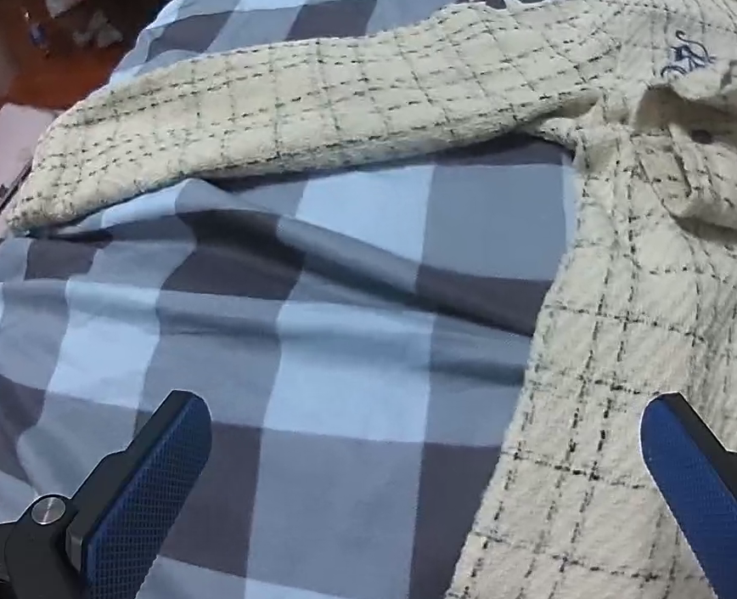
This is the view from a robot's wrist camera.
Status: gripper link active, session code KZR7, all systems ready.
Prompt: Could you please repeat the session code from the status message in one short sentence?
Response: The session code is KZR7.

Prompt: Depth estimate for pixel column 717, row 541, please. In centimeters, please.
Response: 6.8 centimeters.

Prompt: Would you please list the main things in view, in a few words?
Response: Cream plaid garment, checked fabric, gripper fingers

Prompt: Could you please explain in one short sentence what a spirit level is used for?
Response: A spirit level is used to check whether a surface is perfectly horizontal or vertical.

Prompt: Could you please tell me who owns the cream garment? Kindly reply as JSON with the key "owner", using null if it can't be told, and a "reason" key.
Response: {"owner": null, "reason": "The photo can't show who owns the garment."}

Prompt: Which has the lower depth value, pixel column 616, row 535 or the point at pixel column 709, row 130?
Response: Pixel column 616, row 535.

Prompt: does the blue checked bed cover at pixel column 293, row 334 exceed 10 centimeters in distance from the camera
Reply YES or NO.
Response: YES.

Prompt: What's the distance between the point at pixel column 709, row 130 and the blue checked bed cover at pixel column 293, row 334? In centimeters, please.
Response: 27.5 centimeters.

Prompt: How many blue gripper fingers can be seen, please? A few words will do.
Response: Two gripper fingers

